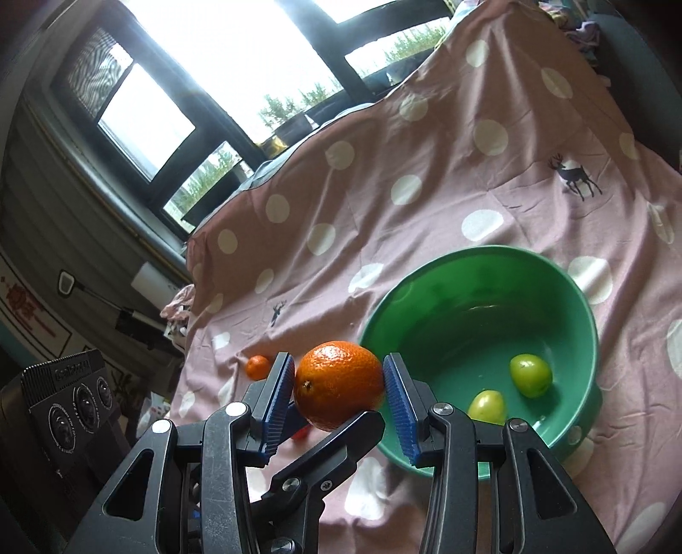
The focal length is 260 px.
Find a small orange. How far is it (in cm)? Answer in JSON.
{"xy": [259, 366], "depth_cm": 40.5}
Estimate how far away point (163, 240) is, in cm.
112.7
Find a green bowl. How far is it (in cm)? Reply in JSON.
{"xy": [479, 306], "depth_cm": 26.0}
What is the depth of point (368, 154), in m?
0.51
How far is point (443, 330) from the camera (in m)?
0.27
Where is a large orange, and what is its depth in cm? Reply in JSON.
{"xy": [339, 377], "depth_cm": 10.9}
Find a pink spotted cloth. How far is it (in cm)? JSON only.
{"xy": [425, 174], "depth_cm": 44.4}
